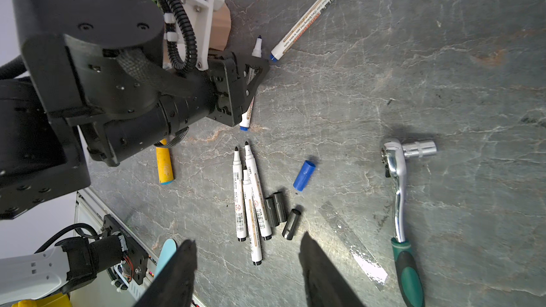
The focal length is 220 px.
Horizontally in the camera view, the space between the green-handled ratchet and the blue cap seen at (308,167) lies on which side of the green-handled ratchet, left or right? -> left
From the viewpoint of someone facing the lens, which side is the green-handled ratchet on when compared to the blue cap seen at (308,167), left or right? -> left
